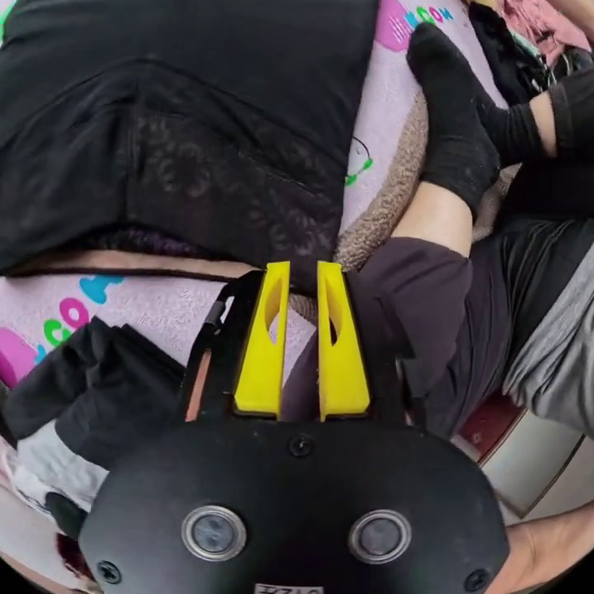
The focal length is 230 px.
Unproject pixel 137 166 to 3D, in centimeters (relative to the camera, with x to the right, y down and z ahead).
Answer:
(-14.9, -11.6, 16.4)

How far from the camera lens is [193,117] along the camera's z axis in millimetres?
163

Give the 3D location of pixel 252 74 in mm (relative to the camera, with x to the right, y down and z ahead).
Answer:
(-45, -220, 162)

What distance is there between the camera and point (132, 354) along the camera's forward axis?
227mm

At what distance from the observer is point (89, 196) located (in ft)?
0.507

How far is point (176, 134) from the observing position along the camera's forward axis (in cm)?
16.2

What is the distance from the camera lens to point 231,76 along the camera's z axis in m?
0.156

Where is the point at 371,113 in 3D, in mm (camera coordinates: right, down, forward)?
(99, -235, 235)

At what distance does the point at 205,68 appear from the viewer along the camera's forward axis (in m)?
0.143

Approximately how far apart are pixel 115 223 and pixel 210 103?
0.148 meters

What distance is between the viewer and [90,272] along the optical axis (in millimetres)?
187

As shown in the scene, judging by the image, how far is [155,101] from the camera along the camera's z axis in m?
0.142

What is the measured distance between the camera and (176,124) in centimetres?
15.9
